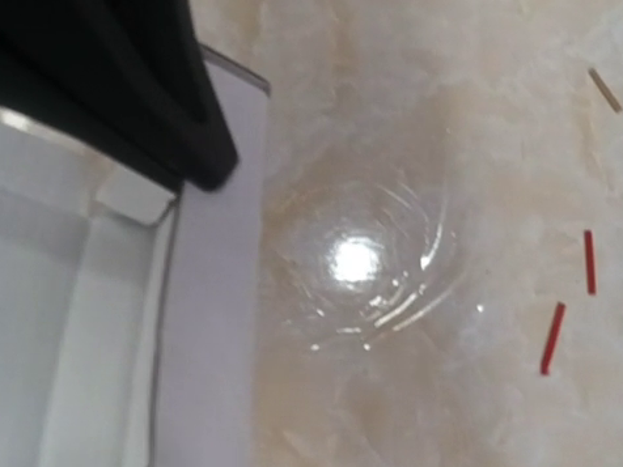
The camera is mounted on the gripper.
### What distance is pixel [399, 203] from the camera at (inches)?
The camera sees pixel [399, 203] at a depth of 13 inches.

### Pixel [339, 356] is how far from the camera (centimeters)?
Pixel [339, 356] sits 32 centimeters from the camera.

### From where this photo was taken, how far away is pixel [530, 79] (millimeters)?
The distance from the camera to pixel [530, 79] is 364 millimeters.

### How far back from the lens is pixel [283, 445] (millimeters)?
Measured from the camera, pixel [283, 445] is 311 millimeters away.

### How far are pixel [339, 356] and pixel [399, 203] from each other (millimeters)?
In the real scene, pixel [339, 356] and pixel [399, 203] are separated by 84 millimeters, point to point.

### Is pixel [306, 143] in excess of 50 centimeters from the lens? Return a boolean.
False

